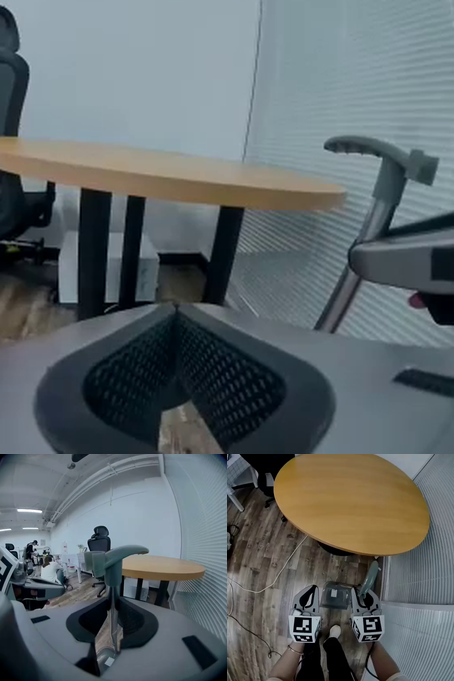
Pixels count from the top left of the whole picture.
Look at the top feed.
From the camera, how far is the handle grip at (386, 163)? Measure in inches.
6.2 in.
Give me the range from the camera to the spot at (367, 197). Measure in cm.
65.3 cm.
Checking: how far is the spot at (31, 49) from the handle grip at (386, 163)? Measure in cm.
145.0 cm.
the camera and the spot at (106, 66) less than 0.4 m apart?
Nope.
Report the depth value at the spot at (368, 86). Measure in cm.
59.8 cm.
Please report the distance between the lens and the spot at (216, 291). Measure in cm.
75.4 cm.
